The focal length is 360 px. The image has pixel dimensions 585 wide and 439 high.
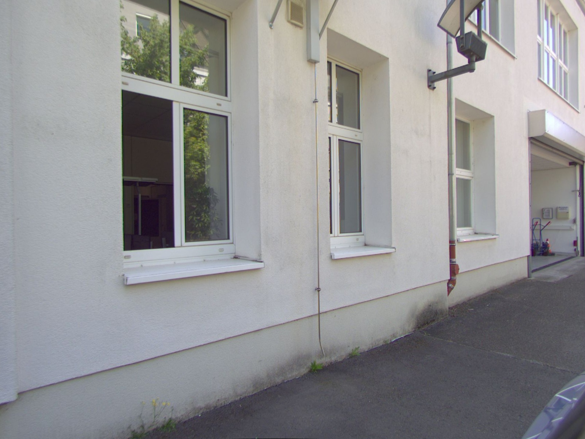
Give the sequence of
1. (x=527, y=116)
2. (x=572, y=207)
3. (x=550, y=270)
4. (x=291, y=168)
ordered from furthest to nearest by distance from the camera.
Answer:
(x=572, y=207), (x=550, y=270), (x=527, y=116), (x=291, y=168)

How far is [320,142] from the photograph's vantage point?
3.67m

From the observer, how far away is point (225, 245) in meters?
3.37

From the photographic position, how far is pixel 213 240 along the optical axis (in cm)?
326

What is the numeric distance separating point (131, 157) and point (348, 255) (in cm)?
546

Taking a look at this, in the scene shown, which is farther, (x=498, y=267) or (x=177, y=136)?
(x=498, y=267)

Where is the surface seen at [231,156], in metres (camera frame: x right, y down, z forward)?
(-0.58, -0.57, 3.41)

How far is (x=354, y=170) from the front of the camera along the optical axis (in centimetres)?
497

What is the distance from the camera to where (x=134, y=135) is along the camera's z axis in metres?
7.36

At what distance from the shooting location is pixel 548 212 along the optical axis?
1371 centimetres

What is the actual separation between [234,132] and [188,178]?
708mm

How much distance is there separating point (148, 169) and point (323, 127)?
4.76 metres

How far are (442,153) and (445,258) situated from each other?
1488mm

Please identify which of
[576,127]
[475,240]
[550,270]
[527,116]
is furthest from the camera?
[576,127]

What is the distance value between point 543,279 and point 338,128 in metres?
6.57

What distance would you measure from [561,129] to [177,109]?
10115mm

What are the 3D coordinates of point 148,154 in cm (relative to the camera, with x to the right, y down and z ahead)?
(-306, -133, 756)

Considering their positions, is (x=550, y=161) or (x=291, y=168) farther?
(x=550, y=161)

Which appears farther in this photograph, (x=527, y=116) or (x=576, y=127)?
(x=576, y=127)

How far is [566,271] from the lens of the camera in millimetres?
9544

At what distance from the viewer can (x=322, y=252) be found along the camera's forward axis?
11.9ft

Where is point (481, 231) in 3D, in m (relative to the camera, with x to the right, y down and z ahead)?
(3.79, 0.23, 7.52)

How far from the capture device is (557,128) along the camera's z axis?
355 inches
